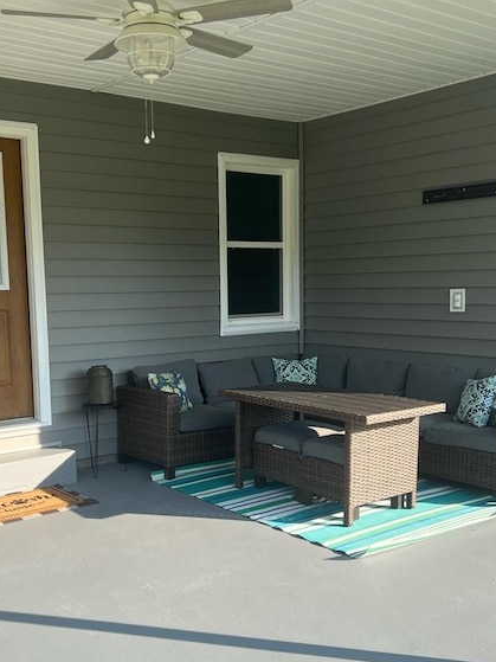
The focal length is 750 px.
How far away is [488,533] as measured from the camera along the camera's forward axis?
3.97 meters

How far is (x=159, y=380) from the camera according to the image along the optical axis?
5370mm

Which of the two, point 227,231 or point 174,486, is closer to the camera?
point 174,486

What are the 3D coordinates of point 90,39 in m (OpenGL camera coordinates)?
(-0.88, 1.63, -4.23)

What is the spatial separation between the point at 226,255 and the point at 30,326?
183cm

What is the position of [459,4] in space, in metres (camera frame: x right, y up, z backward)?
(1.06, 1.64, -3.92)

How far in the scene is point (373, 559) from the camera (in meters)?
3.55

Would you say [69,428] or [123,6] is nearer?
[123,6]

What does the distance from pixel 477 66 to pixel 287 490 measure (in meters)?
3.02

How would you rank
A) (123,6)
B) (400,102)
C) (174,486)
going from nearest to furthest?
1. (123,6)
2. (174,486)
3. (400,102)

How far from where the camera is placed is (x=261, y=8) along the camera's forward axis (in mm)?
3077

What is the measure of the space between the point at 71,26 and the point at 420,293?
3.15 meters

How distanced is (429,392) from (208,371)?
5.45 ft

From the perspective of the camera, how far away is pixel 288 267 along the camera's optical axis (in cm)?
671

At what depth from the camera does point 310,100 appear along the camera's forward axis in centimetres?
588

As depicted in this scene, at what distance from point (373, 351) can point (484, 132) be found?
6.04 ft

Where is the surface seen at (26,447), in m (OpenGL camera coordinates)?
(-1.55, -0.81, -5.11)

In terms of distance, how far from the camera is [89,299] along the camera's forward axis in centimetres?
544

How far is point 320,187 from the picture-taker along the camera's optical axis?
6.53 m

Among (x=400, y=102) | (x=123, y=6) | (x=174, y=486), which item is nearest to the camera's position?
(x=123, y=6)

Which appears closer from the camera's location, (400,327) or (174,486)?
(174,486)

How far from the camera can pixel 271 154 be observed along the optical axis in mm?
6489

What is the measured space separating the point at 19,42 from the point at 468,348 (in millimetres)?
3573
